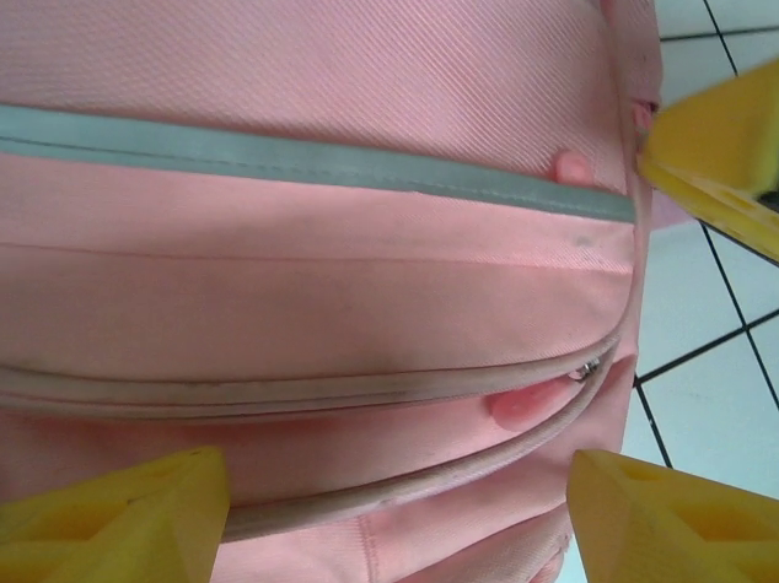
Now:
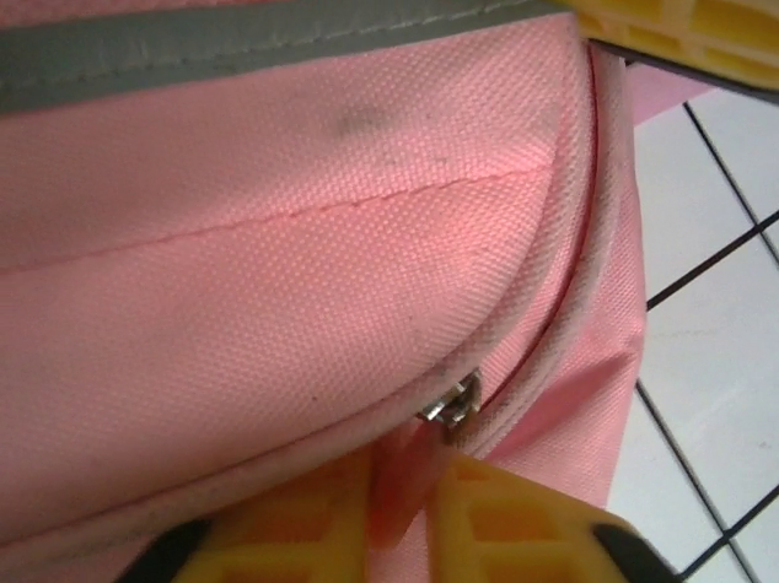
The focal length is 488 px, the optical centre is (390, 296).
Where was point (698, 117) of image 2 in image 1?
[711, 237]
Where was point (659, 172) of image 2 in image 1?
[682, 270]
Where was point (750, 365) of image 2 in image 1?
[734, 430]
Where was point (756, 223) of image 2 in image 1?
[744, 324]
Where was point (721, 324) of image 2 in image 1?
[716, 394]
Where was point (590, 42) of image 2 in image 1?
moved
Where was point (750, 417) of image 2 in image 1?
[731, 472]
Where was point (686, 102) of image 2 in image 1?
[703, 224]
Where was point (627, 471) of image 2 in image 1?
hidden
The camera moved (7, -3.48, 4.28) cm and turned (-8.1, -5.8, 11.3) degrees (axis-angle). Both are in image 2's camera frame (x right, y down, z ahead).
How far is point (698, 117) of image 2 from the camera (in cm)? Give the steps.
Match in image 1: (711, 237)
Lens distortion: small
Without the rotation = (711, 237) rotated by (8.1, 5.8, -11.3) degrees = (774, 83)
Shift in x = 774 - 698 = 76 px
Pixels from centre = 774 - 390 = 384 px
Depth = (focal length * move right - pixels from centre * move ahead) / shift = (488 * 7 - 384 * 4.28) / 76 = (3416 - 1643.52) / 76 = 1772.48 / 76 = 23.3 cm
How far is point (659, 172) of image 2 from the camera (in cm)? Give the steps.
Match in image 1: (682, 270)
Lens distortion: small
Without the rotation = (682, 270) rotated by (8.1, 5.8, -11.3) degrees = (744, 128)
Shift in x = 744 - 659 = 85 px
Pixels from centre = 744 - 390 = 354 px
Depth = (focal length * move right - pixels from centre * move ahead) / shift = (488 * 7 - 354 * 4.28) / 85 = (3416 - 1515.12) / 85 = 1900.88 / 85 = 22.4 cm
